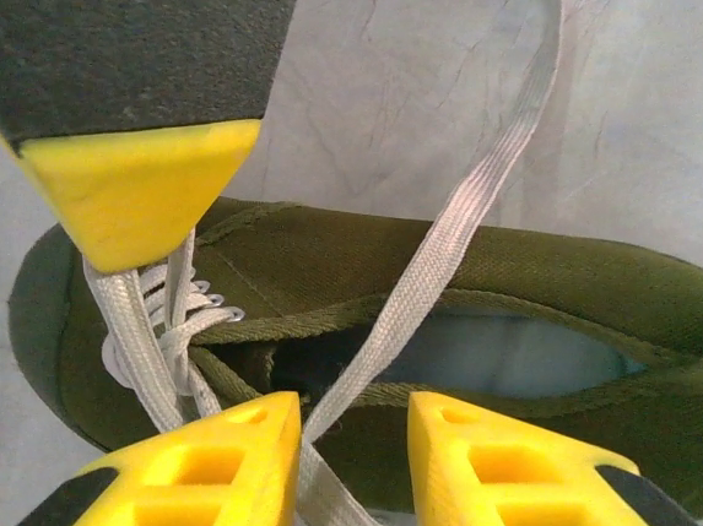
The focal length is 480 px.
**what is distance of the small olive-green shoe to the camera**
~11.3 cm

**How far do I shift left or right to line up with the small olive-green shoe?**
6.1 cm to the right

